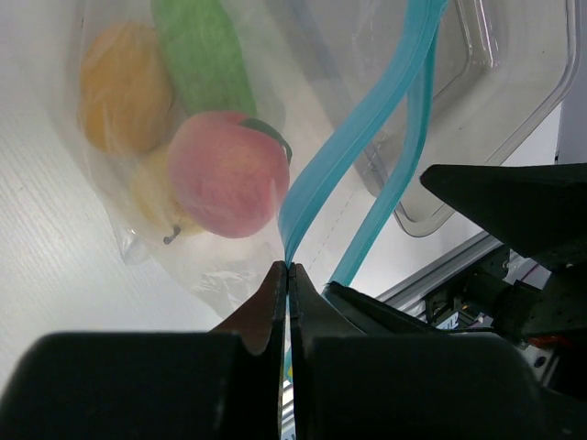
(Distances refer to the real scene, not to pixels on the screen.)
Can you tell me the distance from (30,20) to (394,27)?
1.072 feet

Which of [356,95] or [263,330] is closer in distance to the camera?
[263,330]

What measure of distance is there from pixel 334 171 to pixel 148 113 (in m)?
0.205

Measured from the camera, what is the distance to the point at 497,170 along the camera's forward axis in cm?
15.9

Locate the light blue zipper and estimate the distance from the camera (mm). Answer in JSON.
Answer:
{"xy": [362, 137], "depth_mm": 126}

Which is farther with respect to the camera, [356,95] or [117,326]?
[356,95]

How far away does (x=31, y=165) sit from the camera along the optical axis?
0.267 metres

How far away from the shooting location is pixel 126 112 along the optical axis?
0.267m

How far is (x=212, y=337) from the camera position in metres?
0.033

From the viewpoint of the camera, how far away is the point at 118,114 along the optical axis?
10.50 inches

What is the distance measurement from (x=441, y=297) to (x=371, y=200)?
24.6cm

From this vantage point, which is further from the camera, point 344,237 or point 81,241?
point 344,237

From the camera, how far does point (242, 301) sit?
400 millimetres

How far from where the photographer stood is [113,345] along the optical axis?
32 mm

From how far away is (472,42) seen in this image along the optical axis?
17.36 inches

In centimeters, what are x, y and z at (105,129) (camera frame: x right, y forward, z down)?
(-14.4, 27.1, -7.2)

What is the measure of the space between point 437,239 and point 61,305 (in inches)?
18.86

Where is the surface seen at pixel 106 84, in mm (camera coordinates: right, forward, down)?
(-140, 264, -104)
